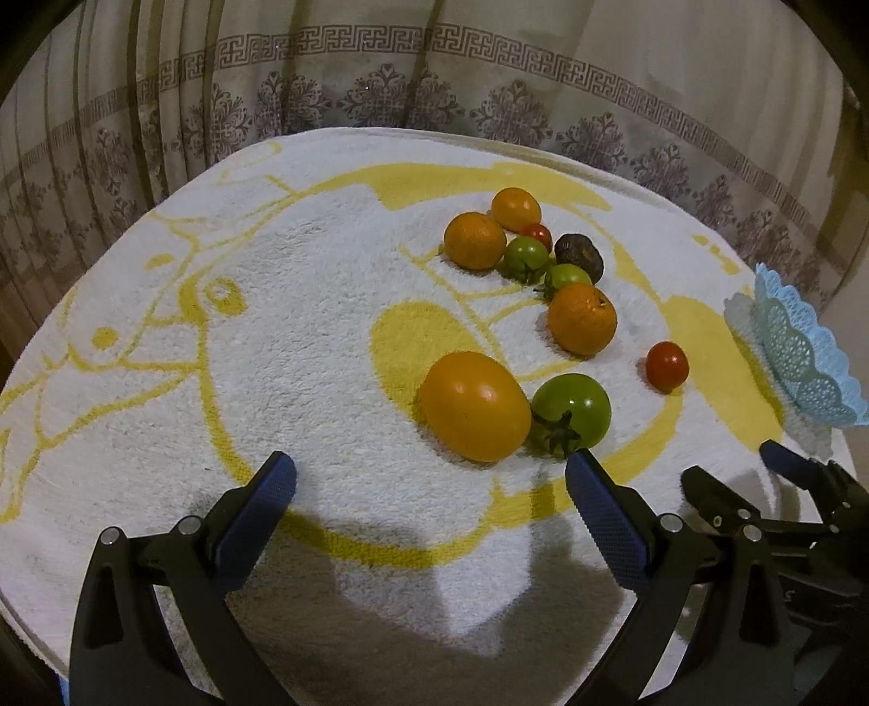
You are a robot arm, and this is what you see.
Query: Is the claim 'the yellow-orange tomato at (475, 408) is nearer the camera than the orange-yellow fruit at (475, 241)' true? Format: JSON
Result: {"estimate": "yes"}
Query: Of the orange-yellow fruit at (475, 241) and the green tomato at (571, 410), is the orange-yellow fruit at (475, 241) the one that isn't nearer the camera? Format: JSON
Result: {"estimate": "yes"}
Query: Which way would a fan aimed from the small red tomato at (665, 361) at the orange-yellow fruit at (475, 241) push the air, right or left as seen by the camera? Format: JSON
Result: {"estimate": "left"}
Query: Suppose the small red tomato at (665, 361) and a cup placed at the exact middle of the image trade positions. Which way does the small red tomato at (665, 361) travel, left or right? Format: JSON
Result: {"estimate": "left"}
